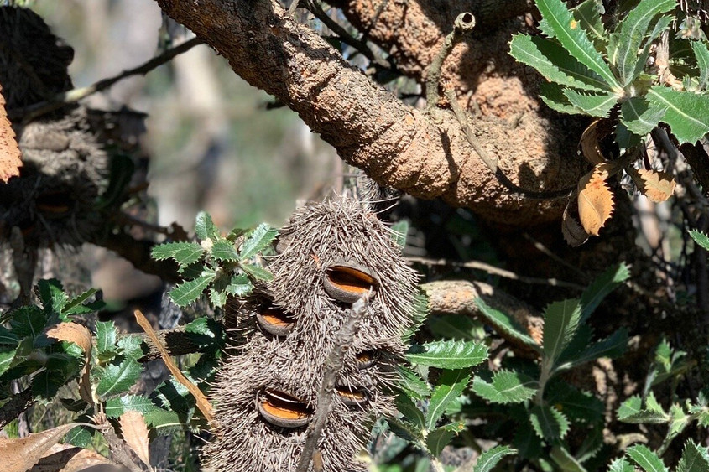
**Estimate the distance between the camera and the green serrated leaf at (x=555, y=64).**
52.6 cm

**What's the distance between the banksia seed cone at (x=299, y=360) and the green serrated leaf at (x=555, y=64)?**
17.2 cm

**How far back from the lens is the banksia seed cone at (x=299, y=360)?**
49.1 cm

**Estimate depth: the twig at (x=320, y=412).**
47.4 cm

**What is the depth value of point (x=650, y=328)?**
68.3 cm

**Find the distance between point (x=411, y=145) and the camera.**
57.6 cm

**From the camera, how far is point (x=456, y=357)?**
55.4 cm

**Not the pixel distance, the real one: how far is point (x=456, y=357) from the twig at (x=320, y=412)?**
10.1 cm

